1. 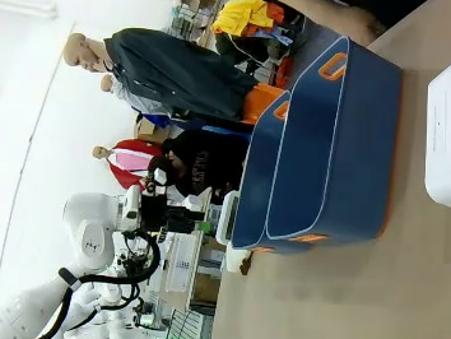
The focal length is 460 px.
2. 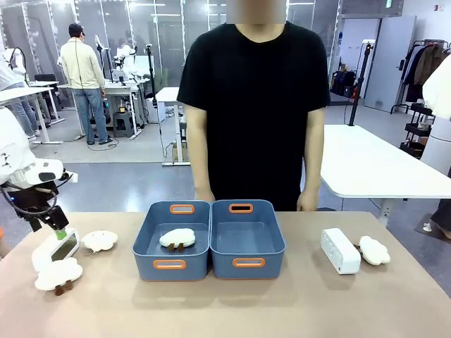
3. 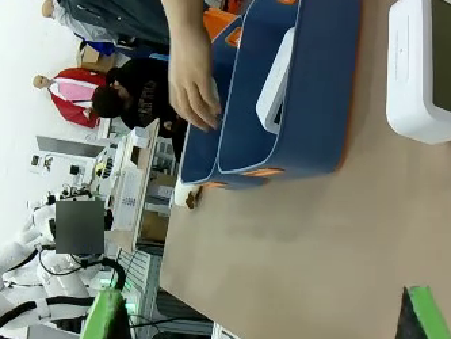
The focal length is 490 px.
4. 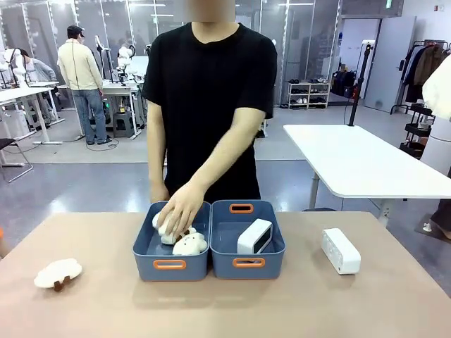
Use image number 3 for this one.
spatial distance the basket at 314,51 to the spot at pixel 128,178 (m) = 1.74
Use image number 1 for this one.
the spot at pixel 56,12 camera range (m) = 5.56
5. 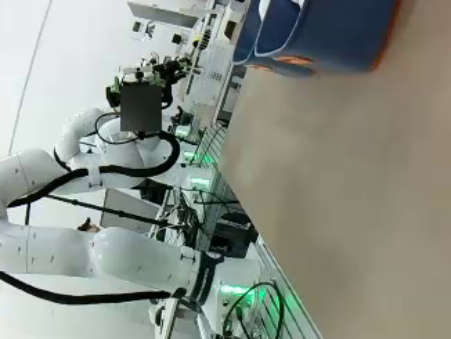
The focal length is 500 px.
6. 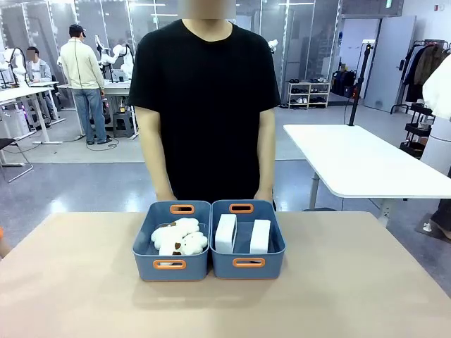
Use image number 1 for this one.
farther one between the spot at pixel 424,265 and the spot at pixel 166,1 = spot at pixel 166,1
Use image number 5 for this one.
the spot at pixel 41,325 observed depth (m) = 4.13
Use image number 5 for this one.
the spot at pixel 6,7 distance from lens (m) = 4.96
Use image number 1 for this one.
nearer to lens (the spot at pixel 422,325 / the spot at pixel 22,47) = spot at pixel 422,325
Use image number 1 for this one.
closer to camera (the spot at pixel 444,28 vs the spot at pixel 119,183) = spot at pixel 444,28
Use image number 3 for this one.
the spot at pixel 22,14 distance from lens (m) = 5.36
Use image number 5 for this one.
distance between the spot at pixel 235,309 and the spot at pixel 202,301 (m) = 0.09
